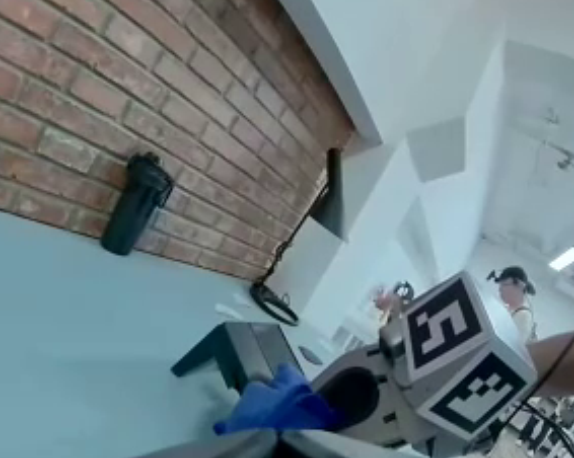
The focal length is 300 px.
Camera-to-point [390, 181] range?
about 1144 mm
Next, the distance between point [147, 298] and point [392, 418].
about 425 mm
How far do you reckon point [124, 209] is from point [501, 144]?
about 4340 mm
need distance point [512, 136] to point [276, 260]
about 3747 mm
